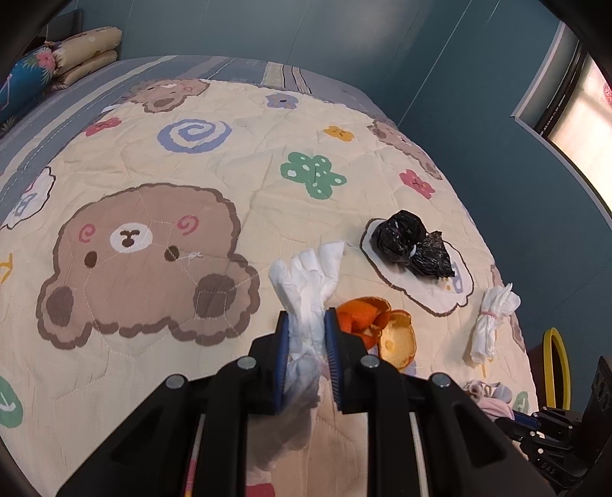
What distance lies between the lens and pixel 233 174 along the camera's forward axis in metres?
0.267

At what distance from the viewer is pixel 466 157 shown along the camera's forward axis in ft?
2.745

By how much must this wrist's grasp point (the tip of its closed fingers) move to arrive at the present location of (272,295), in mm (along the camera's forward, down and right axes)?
(70, -4, -28)

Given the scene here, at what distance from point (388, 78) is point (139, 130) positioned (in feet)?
4.986

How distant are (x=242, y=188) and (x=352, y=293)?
170 millimetres

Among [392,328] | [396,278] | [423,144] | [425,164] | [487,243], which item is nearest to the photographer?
[392,328]

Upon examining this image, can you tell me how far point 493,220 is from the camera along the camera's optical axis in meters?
0.694

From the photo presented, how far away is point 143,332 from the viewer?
146 millimetres

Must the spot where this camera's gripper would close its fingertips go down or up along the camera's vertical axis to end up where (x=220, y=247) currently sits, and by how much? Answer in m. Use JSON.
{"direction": "up", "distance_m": 0.046}

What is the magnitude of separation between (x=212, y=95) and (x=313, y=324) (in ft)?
1.620

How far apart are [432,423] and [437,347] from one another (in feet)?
0.677

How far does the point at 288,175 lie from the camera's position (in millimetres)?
293

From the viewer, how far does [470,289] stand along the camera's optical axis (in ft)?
0.938

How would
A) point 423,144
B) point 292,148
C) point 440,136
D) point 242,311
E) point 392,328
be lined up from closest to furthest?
point 242,311 < point 392,328 < point 292,148 < point 440,136 < point 423,144

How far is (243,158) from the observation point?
0.289 meters

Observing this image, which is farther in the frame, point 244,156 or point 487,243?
point 487,243

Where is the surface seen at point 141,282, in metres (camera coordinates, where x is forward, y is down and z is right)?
(0.166, 0.019, -0.140)

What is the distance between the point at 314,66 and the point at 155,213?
144.8cm

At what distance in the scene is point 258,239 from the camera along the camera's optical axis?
0.229 m

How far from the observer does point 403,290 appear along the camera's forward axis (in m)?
0.250

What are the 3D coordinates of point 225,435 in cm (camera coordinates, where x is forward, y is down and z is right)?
(4.3, 4.3, -2.0)

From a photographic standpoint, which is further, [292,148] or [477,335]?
[292,148]

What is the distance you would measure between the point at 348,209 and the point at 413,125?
1.403 metres

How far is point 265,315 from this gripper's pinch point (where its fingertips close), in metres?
0.068

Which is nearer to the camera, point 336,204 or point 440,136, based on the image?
point 336,204

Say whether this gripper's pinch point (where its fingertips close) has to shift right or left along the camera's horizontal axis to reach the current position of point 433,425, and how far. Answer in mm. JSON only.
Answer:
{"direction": "right", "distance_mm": 39}

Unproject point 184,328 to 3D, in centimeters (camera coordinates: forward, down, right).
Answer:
(16.1, 5.3, -9.4)
